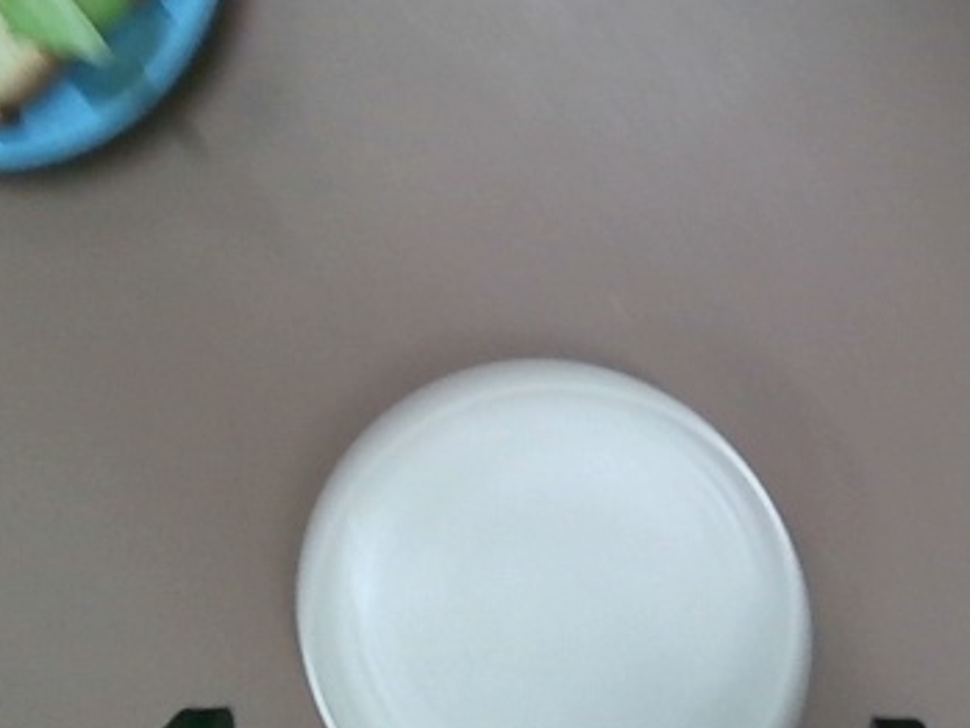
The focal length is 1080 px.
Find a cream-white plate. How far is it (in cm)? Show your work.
Location: (554, 615)
Edges: (298, 622), (807, 622)
Apparent size = 807 - 298 = 509 px
Real size: about 20.2 cm
Depth = focal length * real size / apparent size = 1080 * 20.2 / 509 = 42.9 cm
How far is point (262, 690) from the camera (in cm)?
45.3
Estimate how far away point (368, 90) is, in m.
0.443
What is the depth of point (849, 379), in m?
0.432
